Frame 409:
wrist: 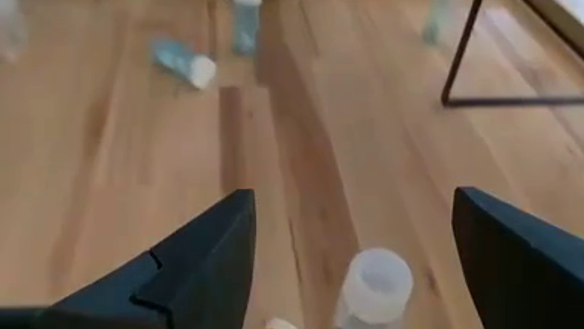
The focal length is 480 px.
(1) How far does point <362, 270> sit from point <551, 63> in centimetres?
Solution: 41 cm
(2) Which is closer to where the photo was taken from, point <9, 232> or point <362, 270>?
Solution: point <362, 270>
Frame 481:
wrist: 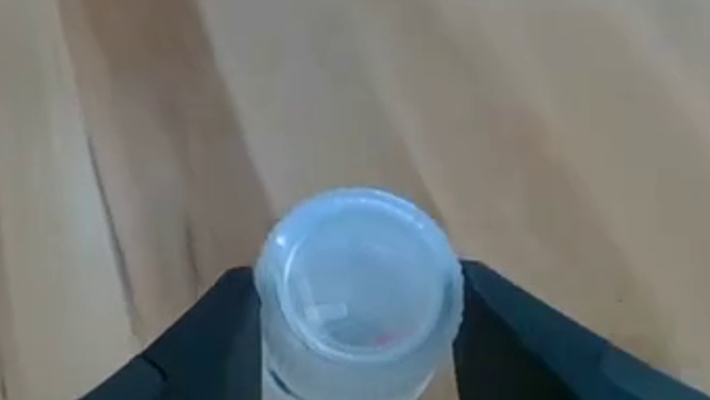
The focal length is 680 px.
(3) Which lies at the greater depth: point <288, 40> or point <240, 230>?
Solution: point <288, 40>
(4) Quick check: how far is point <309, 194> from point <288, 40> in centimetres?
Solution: 6 cm
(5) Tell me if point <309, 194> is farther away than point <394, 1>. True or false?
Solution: false
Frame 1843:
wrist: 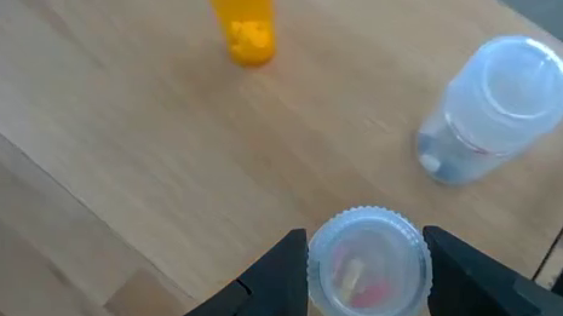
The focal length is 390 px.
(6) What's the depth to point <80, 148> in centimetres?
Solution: 17 cm
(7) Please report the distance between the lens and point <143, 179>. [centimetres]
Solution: 17 cm
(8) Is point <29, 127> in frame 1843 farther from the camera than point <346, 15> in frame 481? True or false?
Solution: false
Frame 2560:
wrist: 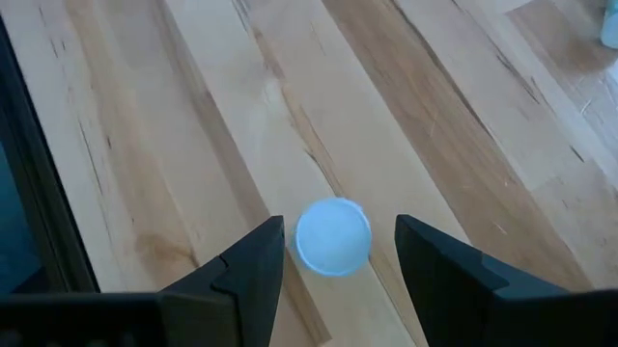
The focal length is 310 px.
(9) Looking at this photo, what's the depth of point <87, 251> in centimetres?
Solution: 16 cm
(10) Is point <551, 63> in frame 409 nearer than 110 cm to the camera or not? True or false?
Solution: true
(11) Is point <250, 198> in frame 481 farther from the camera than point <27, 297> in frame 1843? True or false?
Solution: false
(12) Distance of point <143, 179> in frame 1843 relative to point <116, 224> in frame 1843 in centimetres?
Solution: 2 cm
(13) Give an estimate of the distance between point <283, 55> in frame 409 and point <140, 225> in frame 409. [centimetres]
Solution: 23 cm
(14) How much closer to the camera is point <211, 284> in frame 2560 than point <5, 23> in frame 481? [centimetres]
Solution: 15 cm
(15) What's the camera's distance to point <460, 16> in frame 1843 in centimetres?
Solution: 18 cm
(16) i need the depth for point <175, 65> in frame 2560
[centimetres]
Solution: 19 cm
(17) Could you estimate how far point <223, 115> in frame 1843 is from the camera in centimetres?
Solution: 17 cm
